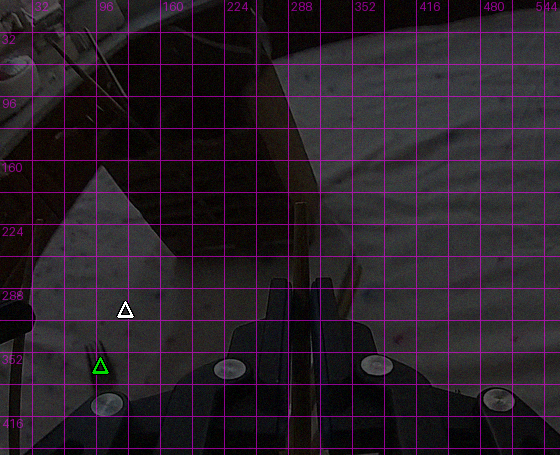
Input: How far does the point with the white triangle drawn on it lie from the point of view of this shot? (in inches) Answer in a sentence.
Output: It's about 13.9 inches away.
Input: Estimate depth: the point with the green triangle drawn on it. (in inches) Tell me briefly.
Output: Close to 12.1 inches.
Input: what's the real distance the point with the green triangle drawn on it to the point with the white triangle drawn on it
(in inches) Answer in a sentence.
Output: It comes to 2.5 inches.
